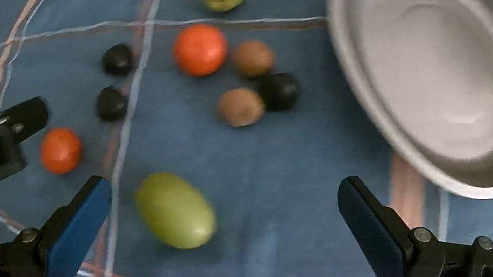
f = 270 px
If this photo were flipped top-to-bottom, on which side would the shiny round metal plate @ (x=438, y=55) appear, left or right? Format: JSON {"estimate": "right"}
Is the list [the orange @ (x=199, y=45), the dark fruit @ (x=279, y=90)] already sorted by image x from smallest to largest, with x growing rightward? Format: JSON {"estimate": "yes"}
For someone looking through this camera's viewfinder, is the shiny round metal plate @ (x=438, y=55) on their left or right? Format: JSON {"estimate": "right"}
